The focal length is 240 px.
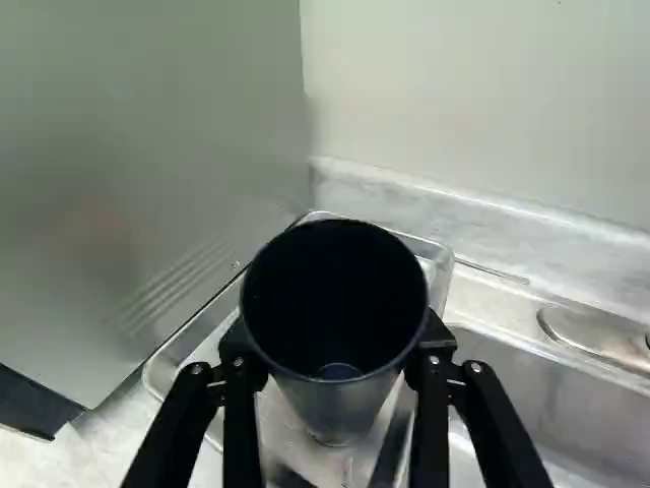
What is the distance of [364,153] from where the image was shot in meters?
0.384

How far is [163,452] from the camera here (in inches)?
3.31

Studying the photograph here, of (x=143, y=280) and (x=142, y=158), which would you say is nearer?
(x=142, y=158)

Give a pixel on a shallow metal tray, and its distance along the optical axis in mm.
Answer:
(438, 256), 352 mm

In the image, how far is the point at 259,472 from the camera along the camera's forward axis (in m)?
0.081

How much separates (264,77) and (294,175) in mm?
120

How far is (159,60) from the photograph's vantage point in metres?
0.157

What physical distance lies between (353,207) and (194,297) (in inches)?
10.71

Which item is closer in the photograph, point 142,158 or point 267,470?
point 142,158

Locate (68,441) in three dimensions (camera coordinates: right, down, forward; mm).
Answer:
(-227, 161, 197)

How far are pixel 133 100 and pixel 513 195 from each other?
1.339 ft

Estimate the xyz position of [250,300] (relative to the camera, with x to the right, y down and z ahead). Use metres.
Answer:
(-0.041, 0.023, 0.119)

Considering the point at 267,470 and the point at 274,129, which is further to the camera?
the point at 274,129

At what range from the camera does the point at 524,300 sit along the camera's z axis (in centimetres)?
31.7

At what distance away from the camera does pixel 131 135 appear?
0.157m

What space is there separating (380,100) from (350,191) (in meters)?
0.134

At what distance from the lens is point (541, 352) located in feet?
0.881

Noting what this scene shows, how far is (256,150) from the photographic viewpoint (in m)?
0.258

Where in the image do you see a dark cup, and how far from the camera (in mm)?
(335, 406), 109 mm
